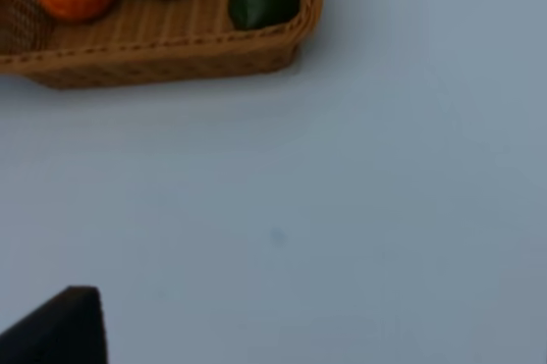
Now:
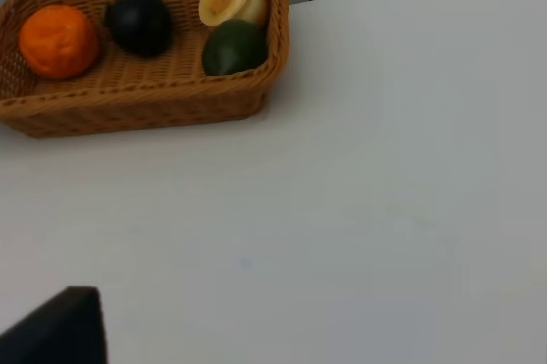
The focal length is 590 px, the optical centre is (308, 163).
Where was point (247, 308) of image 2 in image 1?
[280, 288]
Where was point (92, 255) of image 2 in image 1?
[120, 223]
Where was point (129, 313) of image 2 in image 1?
[159, 288]
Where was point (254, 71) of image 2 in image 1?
[286, 26]
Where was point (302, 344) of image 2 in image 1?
[338, 330]
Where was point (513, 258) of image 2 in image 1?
out of view
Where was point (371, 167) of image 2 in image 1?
[412, 132]
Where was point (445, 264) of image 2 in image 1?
[490, 248]
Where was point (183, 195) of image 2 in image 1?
[211, 159]
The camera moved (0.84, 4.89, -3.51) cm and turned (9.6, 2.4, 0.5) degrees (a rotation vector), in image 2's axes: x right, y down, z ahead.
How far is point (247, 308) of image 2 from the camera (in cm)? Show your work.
In image 1: (280, 288)
Lens distortion: small
With the camera's turn undone = (280, 288) rotated by (-9.6, -2.4, -0.5) degrees = (255, 397)
Disparity in y = 397 - 308 = 89 px
Pixels from centre = 397 - 163 = 234 px
Depth = (focal length × move down - pixels from centre × move ahead) / disparity = (590 × 4.89 - 234 × (-3.51)) / 89 = (2885.1 - (-821.34)) / 89 = 3706.44 / 89 = 41.6 cm
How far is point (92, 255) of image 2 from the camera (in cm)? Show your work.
In image 1: (120, 223)
Lens distortion: small
With the camera's turn undone = (120, 223) rotated by (-9.6, -2.4, -0.5) degrees = (87, 329)
Disparity in y = 329 - 255 = 74 px
Pixels from centre = 329 - 163 = 166 px
Depth = (focal length × move down - pixels from centre × move ahead) / disparity = (590 × 4.89 - 166 × (-3.51)) / 74 = (2885.1 - (-582.66)) / 74 = 3467.76 / 74 = 46.9 cm
